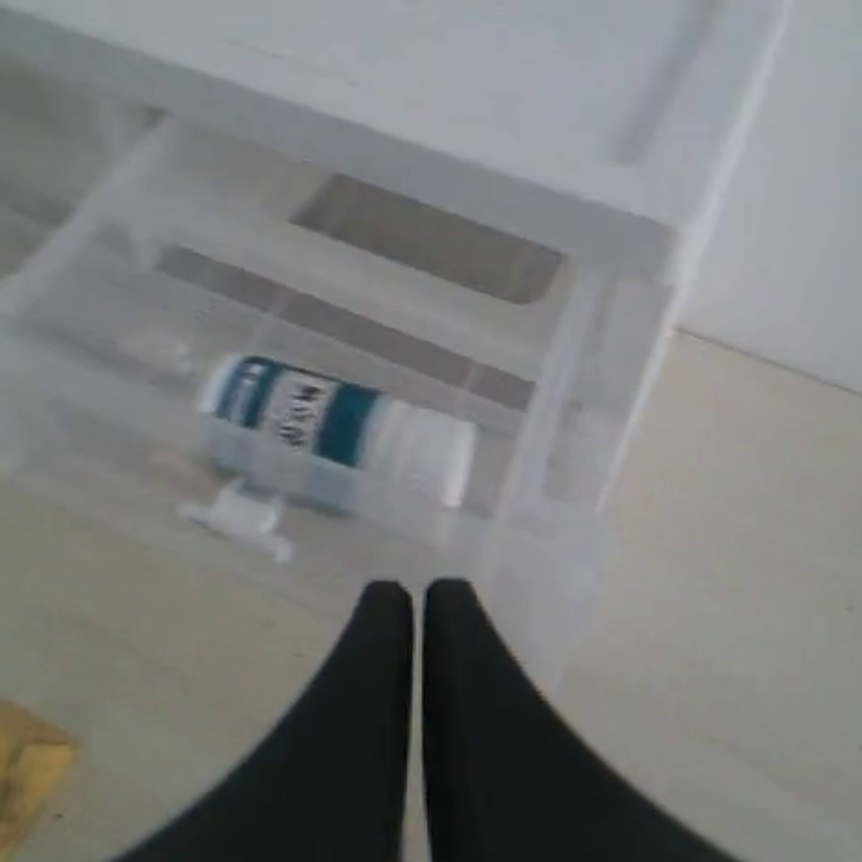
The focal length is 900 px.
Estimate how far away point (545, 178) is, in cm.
23.2
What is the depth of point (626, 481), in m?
0.47
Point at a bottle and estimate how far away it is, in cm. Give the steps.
Location: (345, 422)
Edge pixels: (210, 371), (470, 468)
Apparent size = √((470 - 210)² + (468 - 371)²) = 278 px
Real size ≈ 7.5 cm
Depth = focal length · real size / apparent size = 900 · 7.5 / 278 = 24.3 cm
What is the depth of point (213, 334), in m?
0.34
